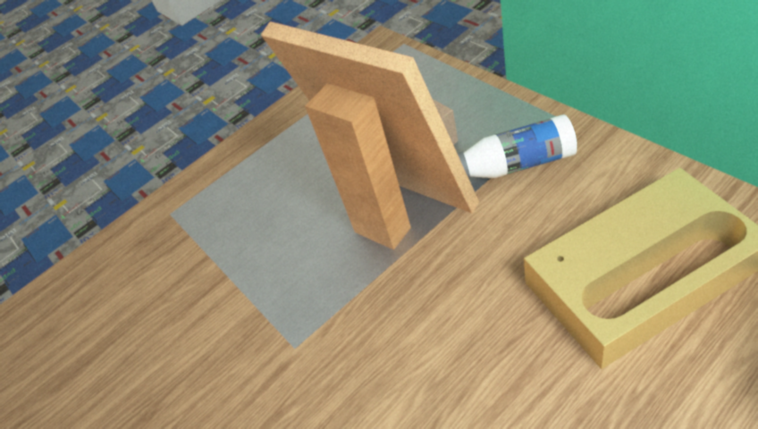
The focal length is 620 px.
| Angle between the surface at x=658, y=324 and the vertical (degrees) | 0 |
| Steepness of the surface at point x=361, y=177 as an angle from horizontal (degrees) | 90 |
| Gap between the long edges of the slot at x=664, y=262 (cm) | 4 |
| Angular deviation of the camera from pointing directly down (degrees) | 42 |
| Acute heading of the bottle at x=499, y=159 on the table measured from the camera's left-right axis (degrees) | 11 |
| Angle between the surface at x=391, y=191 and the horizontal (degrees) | 90 |
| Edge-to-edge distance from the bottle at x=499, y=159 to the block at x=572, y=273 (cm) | 9 |
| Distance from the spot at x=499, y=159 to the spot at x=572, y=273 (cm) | 16 |
